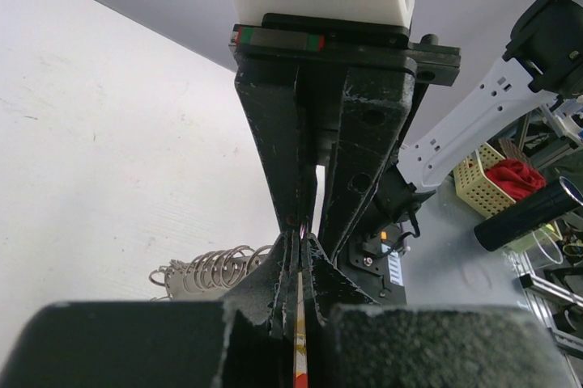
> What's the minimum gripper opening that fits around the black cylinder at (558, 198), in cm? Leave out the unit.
7
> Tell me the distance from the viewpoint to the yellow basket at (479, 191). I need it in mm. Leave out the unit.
851
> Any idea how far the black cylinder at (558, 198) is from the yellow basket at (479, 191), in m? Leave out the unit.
0.17
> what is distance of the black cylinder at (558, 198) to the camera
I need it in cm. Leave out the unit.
70
